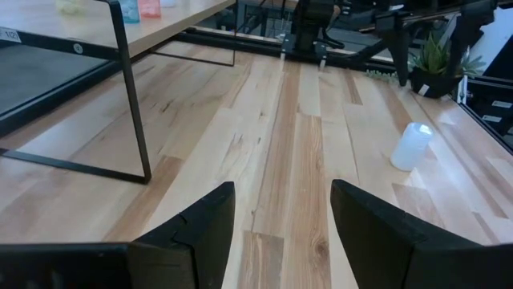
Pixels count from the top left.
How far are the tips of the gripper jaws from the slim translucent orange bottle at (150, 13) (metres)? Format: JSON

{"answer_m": 0.281}

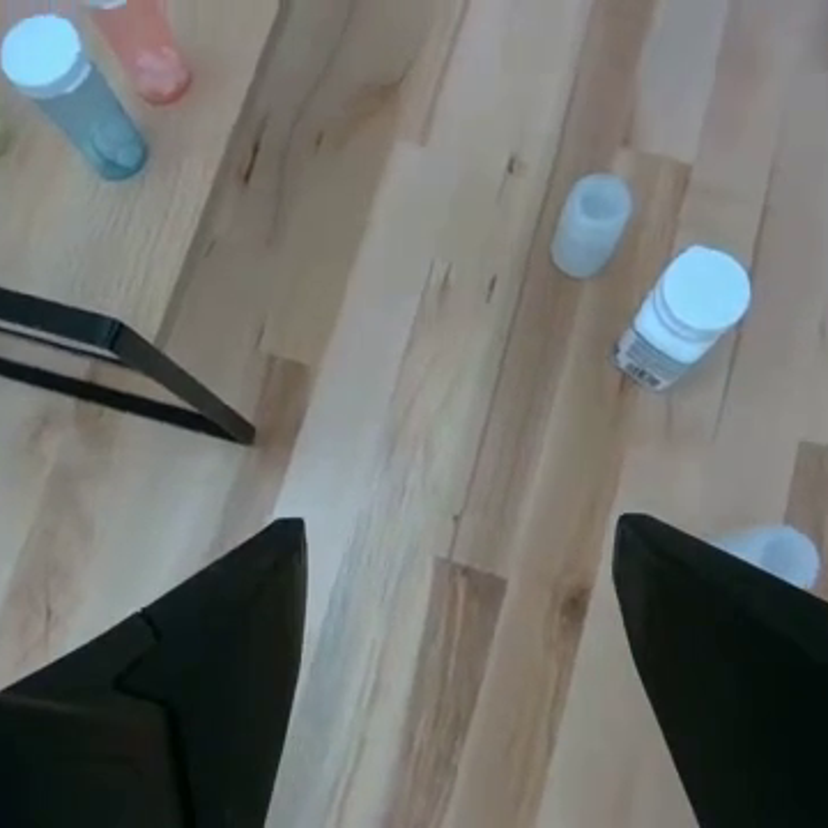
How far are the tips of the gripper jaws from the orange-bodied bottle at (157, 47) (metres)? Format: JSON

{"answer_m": 0.256}

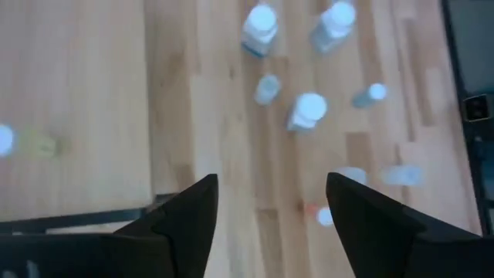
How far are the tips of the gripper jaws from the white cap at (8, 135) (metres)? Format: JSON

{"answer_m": 0.217}

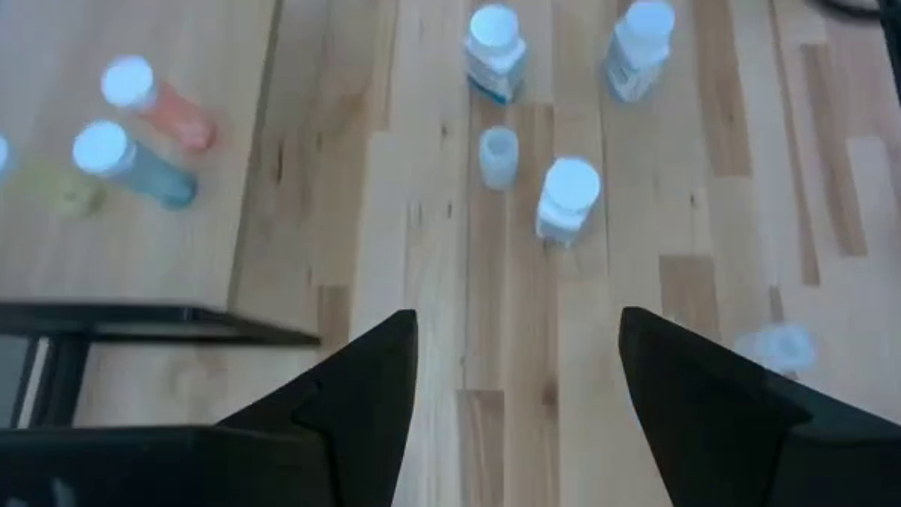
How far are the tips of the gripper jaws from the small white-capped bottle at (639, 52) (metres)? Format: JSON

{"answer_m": 0.363}

